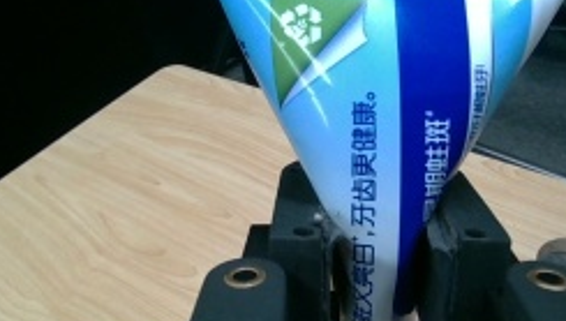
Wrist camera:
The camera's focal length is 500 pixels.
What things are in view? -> A blue, white and green tube with Chinese text, black gripper jaws, and a light wood-grain tabletop are in view.
Compute the norm of the vector from the tube @ x=393, y=100 to point x=338, y=93. -> 0.3in.
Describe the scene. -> A black gripper holds a glossy blue, white and green tube, which looks like toothpaste, by its narrow end. The tube has Chinese text along its length and a white recycling symbol on a green patch. Behind it is a light wood-grain table, with dark areas beyond.
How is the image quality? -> The image is somewhat soft and low-resolution, with bright glare on the shiny packaging and a dark background.
